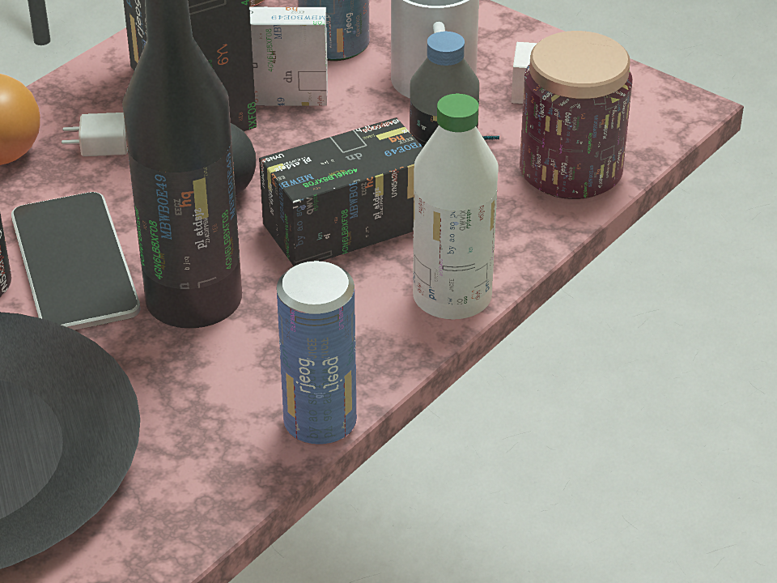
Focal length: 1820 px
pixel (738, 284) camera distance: 2.56 meters.
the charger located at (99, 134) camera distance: 1.55 meters.
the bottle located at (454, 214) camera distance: 1.34 meters.
